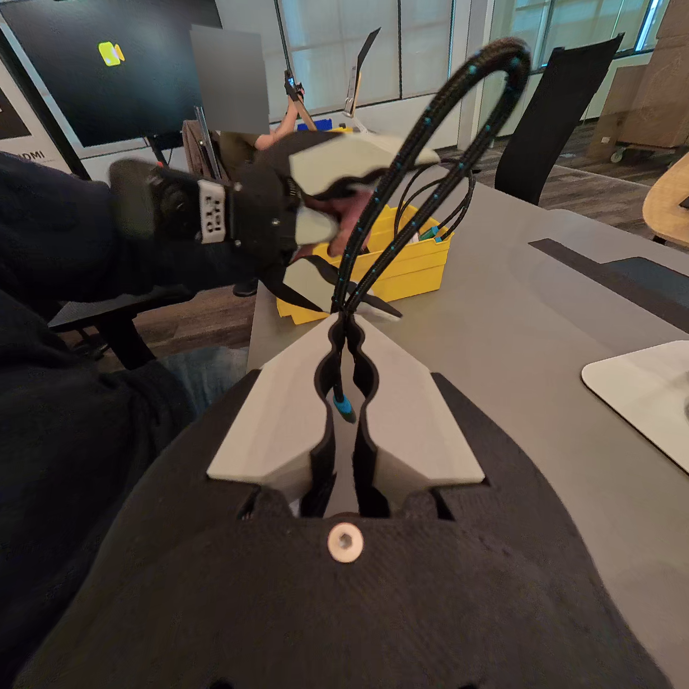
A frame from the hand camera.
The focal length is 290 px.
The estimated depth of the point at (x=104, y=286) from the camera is 38.3 cm.
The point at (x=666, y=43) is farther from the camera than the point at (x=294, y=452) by 232.1 cm.
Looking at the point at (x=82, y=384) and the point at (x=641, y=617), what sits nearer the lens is the point at (x=641, y=617).
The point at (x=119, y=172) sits 14.6 cm from the camera.
